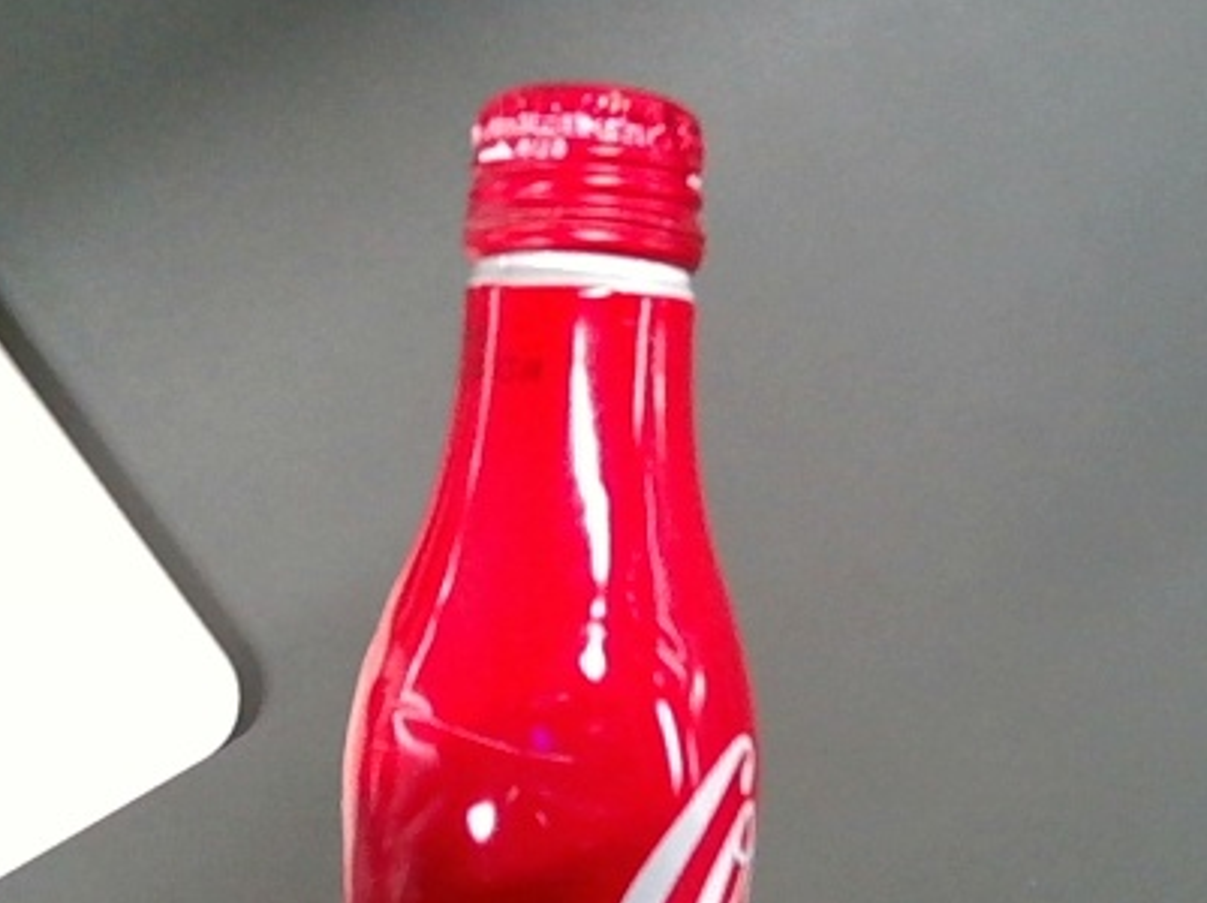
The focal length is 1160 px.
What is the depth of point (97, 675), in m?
0.515
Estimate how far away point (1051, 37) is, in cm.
47.4
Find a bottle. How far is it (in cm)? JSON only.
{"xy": [549, 741], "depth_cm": 11.8}
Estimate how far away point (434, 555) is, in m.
0.130
